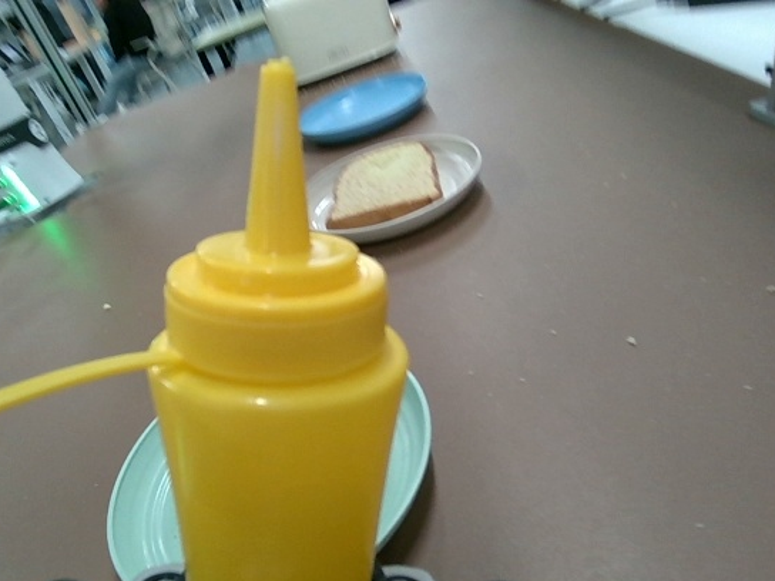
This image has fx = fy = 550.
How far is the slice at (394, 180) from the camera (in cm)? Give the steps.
Real size ~ 10.6 cm
Endpoints: (335, 198), (436, 169)
Size in pixels = sqrt((436 - 335)**2 + (198 - 169)**2) = 105 px
Distance from the camera = focal length * real size / size in pixels = 550 * 10.6 / 105 = 55.5 cm
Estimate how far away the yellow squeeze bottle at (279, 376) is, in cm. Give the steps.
Real size ~ 3.5 cm
Endpoints: (172, 359), (400, 397)
Size in pixels = sqrt((400 - 172)**2 + (397 - 359)**2) = 231 px
Distance from the camera = focal length * real size / size in pixels = 550 * 3.5 / 231 = 8.3 cm
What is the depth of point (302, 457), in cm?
8.0
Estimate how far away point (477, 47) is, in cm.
92.2
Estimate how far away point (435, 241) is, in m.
0.49
